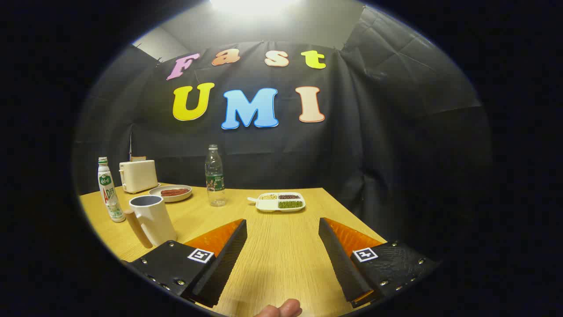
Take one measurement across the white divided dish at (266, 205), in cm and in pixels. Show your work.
Actual size: about 15.0 cm
Opposite edges: (255, 202), (305, 201)
Apparent size = sqrt((305 - 255)^2 + (202 - 201)^2) = 50 px
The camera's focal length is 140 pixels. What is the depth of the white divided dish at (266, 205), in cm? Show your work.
Depth = focal length * actual size / apparent size = 140 * 15.0 / 50 = 42.0 cm
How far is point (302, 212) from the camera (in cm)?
38.6
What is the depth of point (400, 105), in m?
0.573
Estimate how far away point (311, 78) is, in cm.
83.8
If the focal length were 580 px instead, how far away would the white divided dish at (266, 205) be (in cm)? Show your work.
Depth = focal length * actual size / apparent size = 580 * 15.0 / 50 = 174.0 cm
